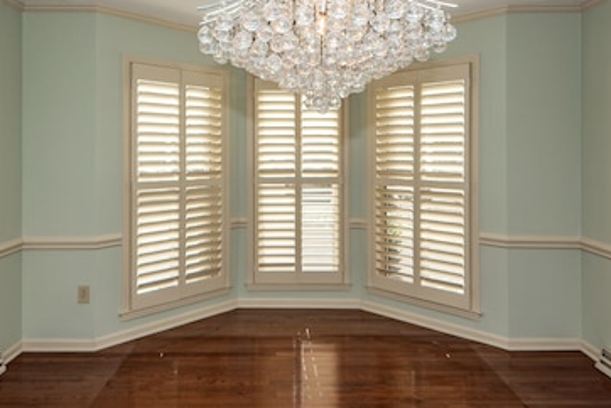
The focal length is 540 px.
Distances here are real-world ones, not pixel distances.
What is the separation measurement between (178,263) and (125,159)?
0.91 metres

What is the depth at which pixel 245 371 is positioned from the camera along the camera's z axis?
3.40m

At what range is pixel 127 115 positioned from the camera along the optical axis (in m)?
3.74

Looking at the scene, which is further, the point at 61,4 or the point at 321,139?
the point at 321,139

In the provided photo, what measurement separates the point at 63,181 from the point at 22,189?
28 cm

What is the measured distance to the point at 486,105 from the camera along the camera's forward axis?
3.78 meters

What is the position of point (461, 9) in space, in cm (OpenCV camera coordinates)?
(110, -138, 371)

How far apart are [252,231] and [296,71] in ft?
9.41

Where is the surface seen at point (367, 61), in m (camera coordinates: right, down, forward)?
(0.20, -0.48, 1.77)

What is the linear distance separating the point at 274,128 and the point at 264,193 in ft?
1.80

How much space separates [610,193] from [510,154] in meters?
0.64

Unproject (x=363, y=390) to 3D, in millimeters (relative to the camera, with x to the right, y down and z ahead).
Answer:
(330, 1060, 3173)

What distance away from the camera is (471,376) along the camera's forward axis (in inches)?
133

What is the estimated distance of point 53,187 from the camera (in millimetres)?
3630

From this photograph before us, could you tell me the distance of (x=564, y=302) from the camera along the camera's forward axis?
3.83 m

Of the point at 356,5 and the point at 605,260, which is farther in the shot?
the point at 605,260

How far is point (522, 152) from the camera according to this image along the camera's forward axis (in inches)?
146

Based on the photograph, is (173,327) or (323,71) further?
(173,327)

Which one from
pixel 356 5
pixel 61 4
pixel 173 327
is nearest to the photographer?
pixel 356 5

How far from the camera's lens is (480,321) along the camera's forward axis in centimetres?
396

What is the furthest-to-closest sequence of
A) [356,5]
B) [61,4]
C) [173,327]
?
[173,327] > [61,4] > [356,5]

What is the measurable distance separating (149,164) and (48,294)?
1121mm

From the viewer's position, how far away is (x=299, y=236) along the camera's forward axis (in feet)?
15.0
